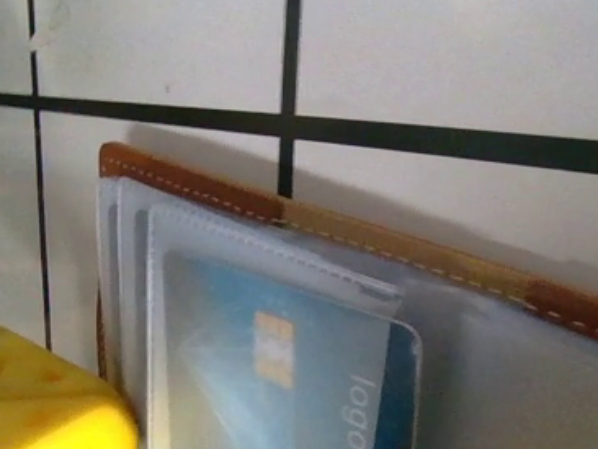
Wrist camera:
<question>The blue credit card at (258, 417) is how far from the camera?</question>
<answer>Roughly 105 mm from the viewpoint.</answer>
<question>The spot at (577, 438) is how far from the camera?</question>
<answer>Roughly 72 mm from the viewpoint.</answer>
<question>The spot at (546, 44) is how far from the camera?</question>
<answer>Roughly 78 mm from the viewpoint.</answer>
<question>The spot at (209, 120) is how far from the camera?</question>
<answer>Roughly 128 mm from the viewpoint.</answer>
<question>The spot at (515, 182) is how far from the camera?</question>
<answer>Roughly 82 mm from the viewpoint.</answer>
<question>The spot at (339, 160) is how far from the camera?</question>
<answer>Roughly 105 mm from the viewpoint.</answer>
